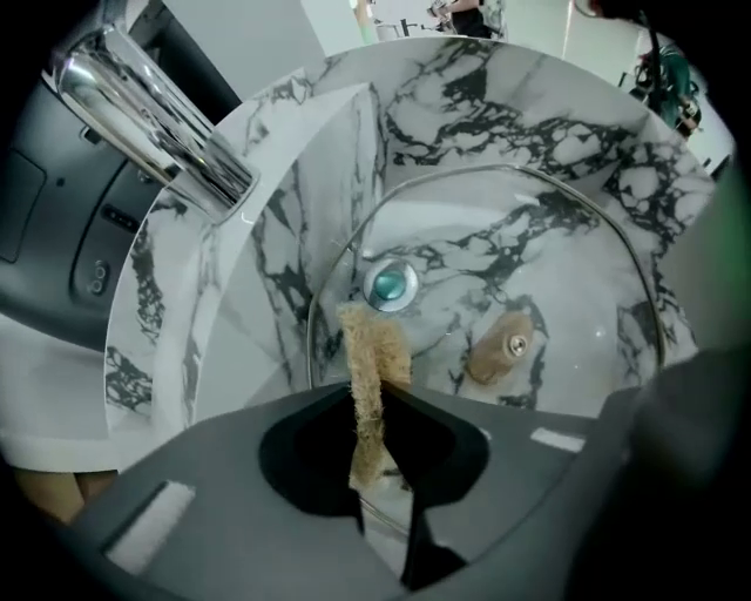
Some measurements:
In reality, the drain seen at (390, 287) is 5.8cm wide.
